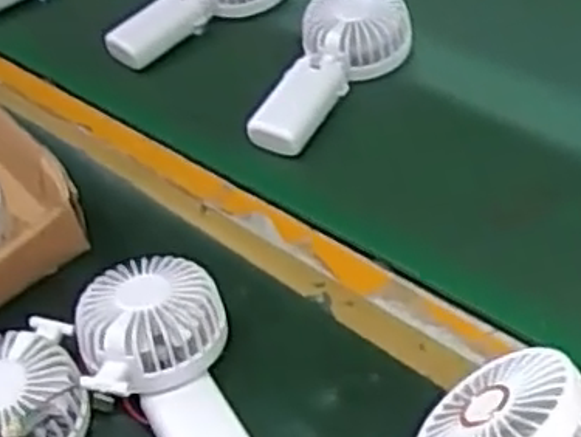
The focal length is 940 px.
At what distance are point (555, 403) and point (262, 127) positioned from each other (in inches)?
13.97

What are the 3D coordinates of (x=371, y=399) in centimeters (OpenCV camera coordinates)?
(4.7, 10.5, 55.3)

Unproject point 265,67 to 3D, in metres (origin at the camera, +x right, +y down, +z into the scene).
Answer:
(-0.022, -0.135, 0.834)

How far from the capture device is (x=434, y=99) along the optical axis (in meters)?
0.746

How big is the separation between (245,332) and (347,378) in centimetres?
7.5

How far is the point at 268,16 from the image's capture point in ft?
2.814

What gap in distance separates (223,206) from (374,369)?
0.176 m

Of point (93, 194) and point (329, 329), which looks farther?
point (93, 194)

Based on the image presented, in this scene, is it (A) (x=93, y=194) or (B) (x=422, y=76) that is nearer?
(A) (x=93, y=194)

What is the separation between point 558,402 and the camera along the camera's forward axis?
419 mm

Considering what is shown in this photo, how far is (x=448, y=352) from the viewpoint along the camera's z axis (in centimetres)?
57.0

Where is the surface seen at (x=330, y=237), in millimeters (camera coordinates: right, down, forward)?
(28, 13, 646)

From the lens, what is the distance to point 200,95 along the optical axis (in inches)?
31.85

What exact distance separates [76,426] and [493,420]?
24.3 centimetres

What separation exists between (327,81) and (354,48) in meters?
0.047

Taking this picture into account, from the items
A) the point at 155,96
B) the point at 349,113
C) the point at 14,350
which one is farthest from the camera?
the point at 155,96

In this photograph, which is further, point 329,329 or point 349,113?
point 349,113

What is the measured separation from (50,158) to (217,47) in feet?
0.807

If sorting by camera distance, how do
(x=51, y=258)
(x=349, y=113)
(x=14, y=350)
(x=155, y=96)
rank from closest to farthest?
(x=14, y=350), (x=51, y=258), (x=349, y=113), (x=155, y=96)

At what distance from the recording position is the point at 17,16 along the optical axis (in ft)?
2.991

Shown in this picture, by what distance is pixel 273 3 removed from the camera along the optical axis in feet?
2.820

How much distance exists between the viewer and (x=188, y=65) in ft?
2.742

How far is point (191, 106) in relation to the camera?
31.52 inches
